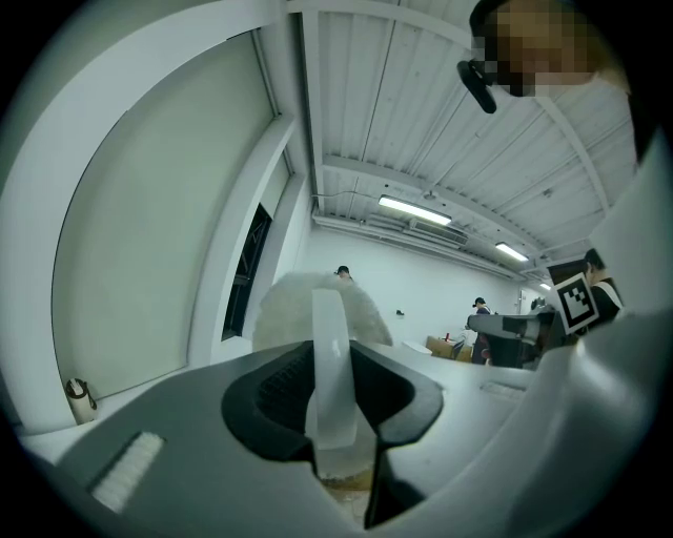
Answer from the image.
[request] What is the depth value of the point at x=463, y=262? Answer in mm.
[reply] 3411mm
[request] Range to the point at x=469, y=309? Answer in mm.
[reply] 3321mm
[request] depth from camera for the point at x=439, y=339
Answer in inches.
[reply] 110.7in
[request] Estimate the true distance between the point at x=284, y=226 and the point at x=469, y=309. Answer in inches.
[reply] 184.9in
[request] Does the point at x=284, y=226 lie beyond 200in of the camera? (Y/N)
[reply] N
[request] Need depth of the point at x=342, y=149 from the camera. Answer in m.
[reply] 1.741m
